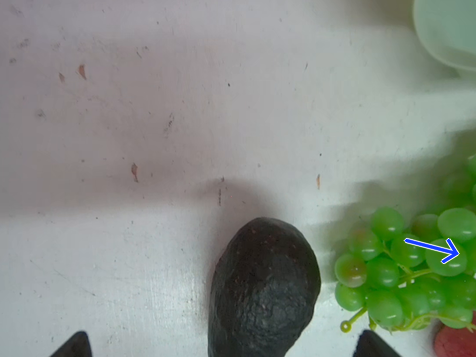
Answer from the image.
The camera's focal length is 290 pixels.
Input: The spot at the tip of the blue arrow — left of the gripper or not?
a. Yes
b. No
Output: b
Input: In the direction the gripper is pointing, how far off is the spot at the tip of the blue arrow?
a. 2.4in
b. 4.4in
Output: a
